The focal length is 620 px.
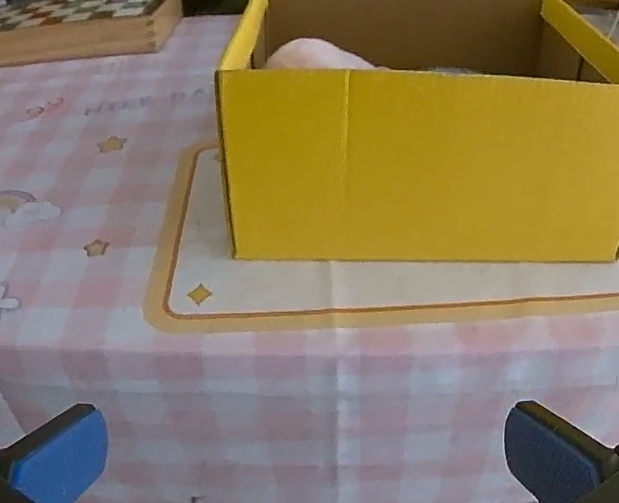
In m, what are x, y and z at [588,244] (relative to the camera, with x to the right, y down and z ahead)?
(0.167, -0.004, 0.349)

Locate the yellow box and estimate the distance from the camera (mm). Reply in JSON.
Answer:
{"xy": [434, 165], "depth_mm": 319}

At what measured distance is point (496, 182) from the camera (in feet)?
1.063

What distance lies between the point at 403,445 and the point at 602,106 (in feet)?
0.713

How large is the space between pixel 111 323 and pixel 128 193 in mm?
132

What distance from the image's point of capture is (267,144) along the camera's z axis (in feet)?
1.032

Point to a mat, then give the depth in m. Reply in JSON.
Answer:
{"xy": [388, 296], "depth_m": 0.338}

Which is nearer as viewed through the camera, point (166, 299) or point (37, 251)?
point (166, 299)

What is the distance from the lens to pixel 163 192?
1.393ft

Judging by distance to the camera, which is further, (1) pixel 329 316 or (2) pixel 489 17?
(2) pixel 489 17

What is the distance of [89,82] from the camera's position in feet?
1.962

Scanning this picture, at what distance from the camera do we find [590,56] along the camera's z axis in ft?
1.224

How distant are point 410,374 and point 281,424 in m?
0.077

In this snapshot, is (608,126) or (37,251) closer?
(608,126)

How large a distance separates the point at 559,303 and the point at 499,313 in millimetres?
39

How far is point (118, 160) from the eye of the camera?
463 mm

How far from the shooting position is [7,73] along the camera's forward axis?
63.9 cm

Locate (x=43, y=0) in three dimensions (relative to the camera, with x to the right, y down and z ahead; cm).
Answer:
(-35.6, -33.8, 73.5)

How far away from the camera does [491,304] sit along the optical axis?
332mm
